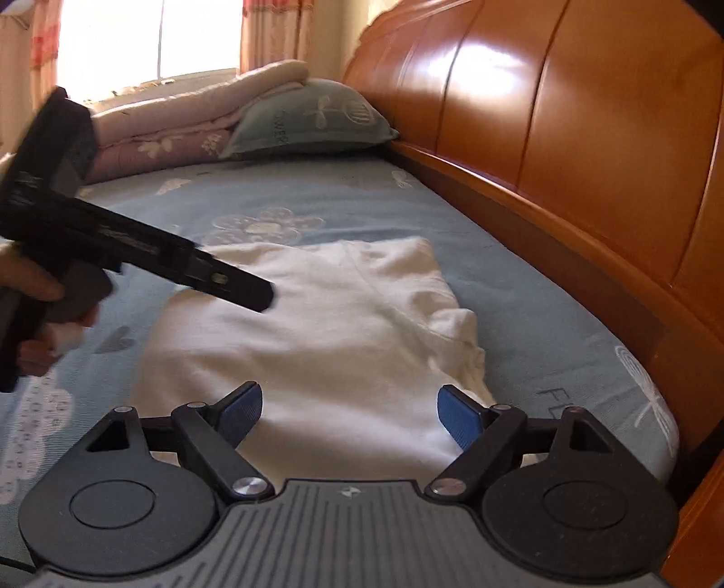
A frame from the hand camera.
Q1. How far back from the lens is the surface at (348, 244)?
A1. 28.2 cm

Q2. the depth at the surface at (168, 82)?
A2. 179.7 cm

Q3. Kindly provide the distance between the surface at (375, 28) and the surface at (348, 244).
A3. 136.0 cm

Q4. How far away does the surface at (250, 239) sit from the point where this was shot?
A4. 39.5 cm

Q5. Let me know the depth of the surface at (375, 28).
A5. 103.9 cm

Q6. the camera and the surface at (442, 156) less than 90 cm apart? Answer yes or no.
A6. yes

